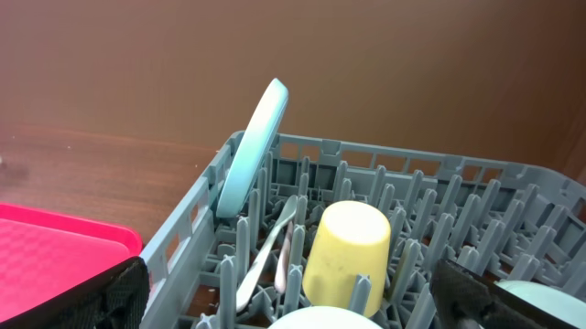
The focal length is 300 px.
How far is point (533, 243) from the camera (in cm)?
36.8
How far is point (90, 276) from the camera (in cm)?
30.6
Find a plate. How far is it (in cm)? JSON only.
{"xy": [265, 120], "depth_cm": 28.5}
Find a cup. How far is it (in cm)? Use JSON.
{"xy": [349, 254], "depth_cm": 22.8}
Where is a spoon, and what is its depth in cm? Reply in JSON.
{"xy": [244, 291], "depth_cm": 26.8}
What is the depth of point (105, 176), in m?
0.489
